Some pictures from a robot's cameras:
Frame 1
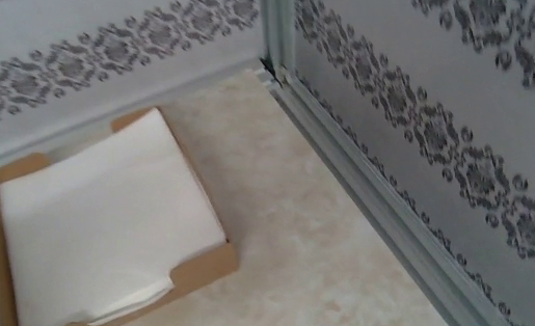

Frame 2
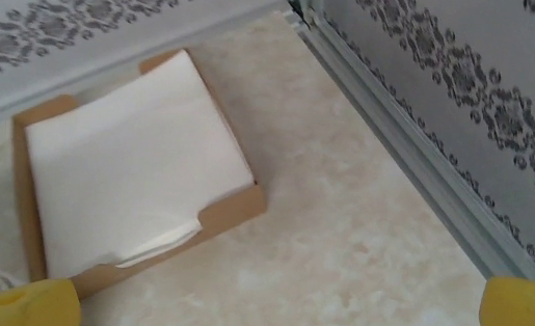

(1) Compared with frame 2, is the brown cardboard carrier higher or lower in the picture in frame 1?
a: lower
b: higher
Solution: a
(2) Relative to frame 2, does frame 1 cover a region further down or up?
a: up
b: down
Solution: a
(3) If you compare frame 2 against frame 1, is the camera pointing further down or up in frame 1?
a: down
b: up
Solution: b
